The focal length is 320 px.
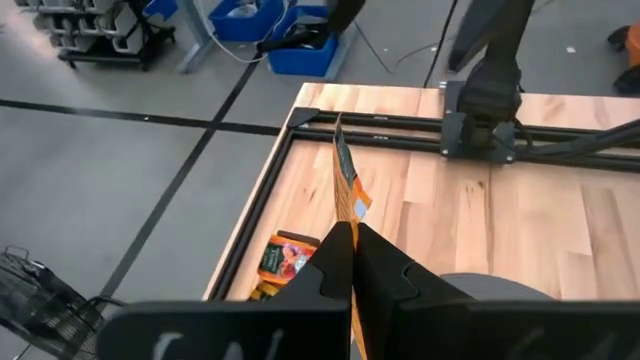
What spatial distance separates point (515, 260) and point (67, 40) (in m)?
3.453

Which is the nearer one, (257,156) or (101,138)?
(257,156)

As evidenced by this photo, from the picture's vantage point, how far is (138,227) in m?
1.687

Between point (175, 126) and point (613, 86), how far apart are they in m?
2.570

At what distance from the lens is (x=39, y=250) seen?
1.700 m

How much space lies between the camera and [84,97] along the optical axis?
254.0 centimetres

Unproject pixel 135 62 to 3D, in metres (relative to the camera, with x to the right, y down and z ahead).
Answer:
(-1.521, -0.978, 2.605)

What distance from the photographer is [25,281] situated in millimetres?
1094

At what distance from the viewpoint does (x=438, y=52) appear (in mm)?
2106

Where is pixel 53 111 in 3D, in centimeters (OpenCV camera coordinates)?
(-210.0, -55.7, 249.6)

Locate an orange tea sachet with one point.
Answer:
(346, 185)

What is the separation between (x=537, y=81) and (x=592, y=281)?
5.847 feet

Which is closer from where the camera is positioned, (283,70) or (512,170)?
(512,170)

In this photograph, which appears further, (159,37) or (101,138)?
(159,37)

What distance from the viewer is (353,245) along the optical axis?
8.7 cm

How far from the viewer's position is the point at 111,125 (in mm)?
2261

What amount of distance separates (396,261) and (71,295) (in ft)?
4.731

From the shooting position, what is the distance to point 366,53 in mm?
2254
